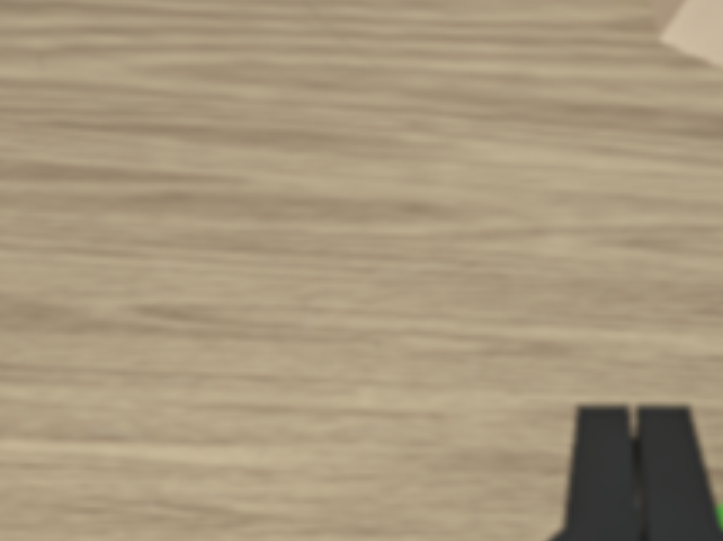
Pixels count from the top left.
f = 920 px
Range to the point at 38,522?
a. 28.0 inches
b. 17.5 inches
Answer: b
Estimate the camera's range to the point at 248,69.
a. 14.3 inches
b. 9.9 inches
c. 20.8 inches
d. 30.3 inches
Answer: b
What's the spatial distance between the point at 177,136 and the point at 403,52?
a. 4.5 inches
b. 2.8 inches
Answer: b
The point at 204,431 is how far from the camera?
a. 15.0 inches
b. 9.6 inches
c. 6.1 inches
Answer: a
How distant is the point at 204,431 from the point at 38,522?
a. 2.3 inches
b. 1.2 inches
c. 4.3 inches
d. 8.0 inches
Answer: c
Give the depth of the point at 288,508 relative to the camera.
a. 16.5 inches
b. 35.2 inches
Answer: a
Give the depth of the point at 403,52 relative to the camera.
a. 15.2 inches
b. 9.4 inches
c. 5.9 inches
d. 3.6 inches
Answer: b
